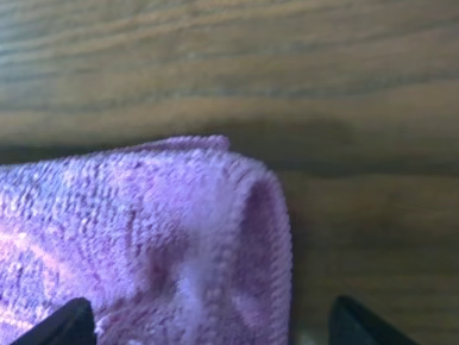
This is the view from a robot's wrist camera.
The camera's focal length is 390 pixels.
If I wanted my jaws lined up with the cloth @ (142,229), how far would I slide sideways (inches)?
0.7 in to the left or so.
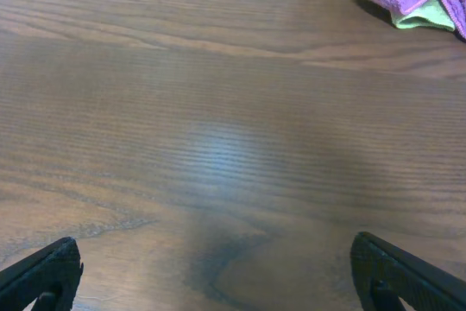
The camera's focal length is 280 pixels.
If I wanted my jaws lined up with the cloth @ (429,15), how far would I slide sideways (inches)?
9.3 in to the right or so.
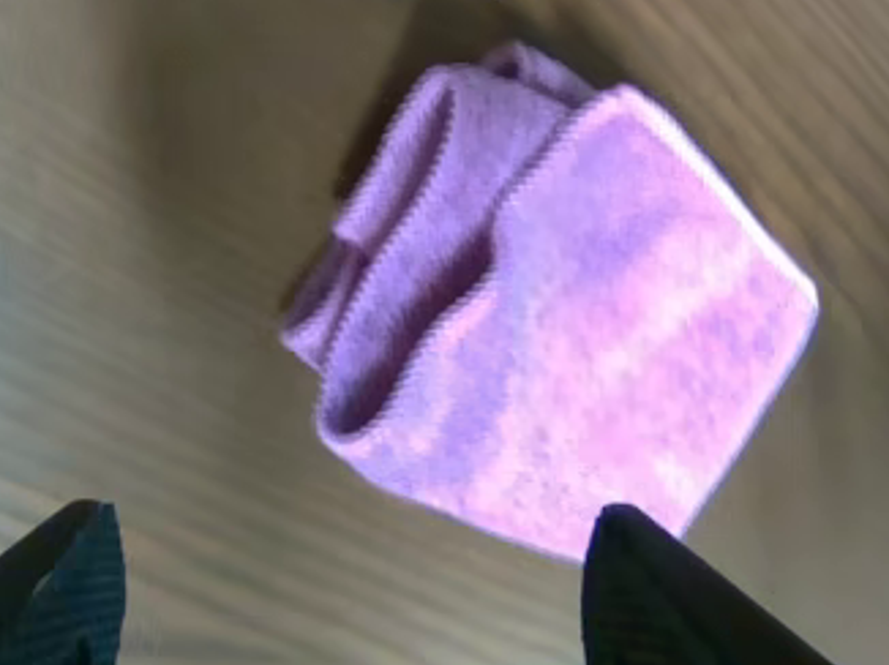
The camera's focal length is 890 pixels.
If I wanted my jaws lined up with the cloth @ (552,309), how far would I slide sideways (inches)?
2.2 in to the right or so.
